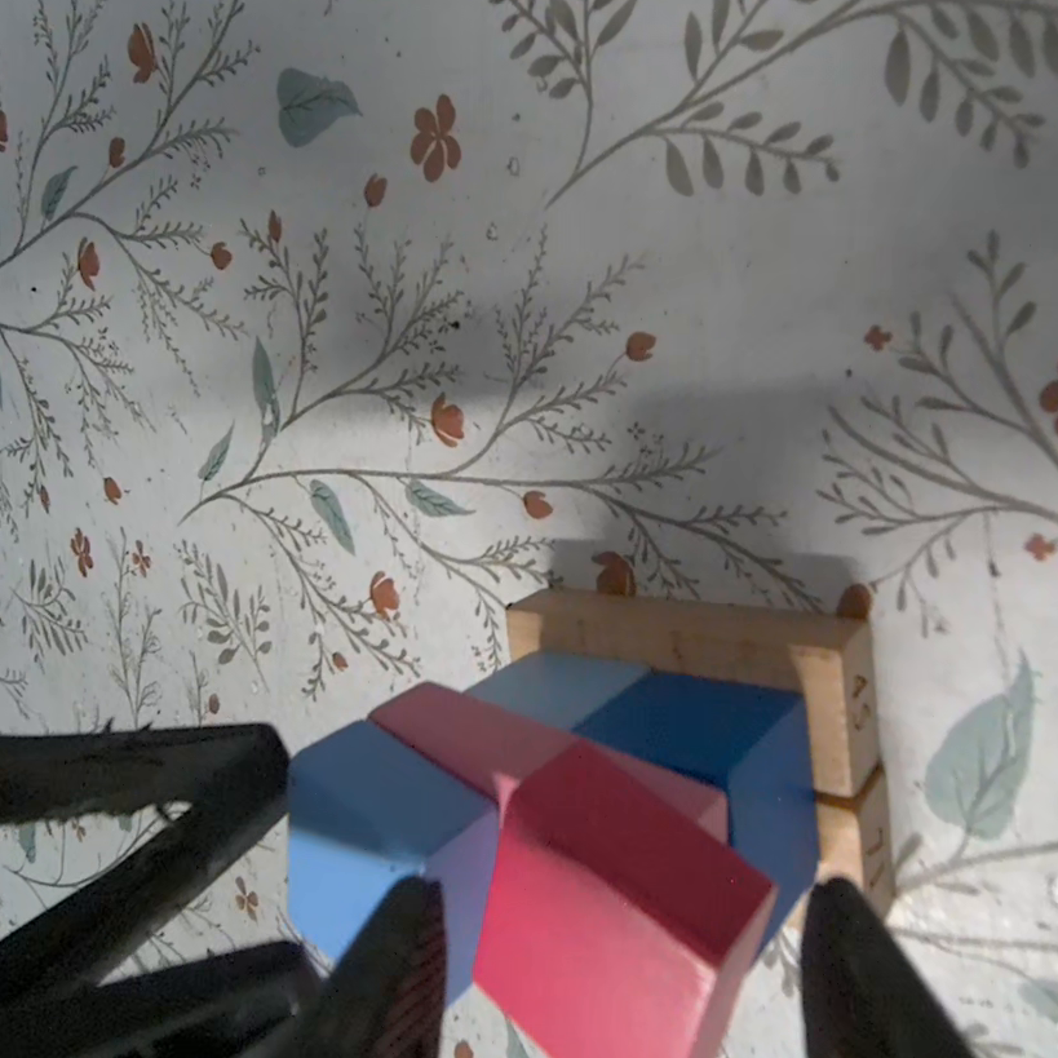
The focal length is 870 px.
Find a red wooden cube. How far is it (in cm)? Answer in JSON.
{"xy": [631, 913], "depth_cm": 9.5}
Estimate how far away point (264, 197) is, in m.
0.24
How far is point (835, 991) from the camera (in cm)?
8.3
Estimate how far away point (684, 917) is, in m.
0.09
